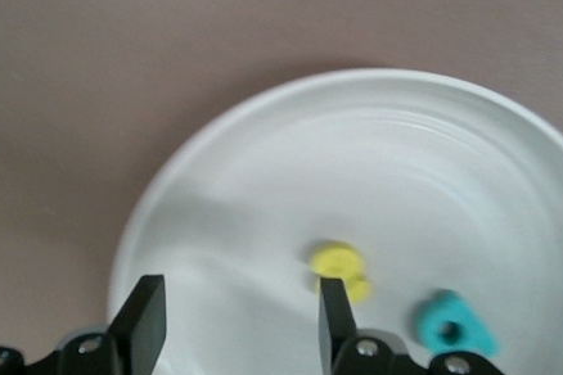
<question>Could you estimate how far the plate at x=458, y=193 is from the fingertips of the gripper, in centimeters?</question>
<answer>9.6 centimetres.</answer>
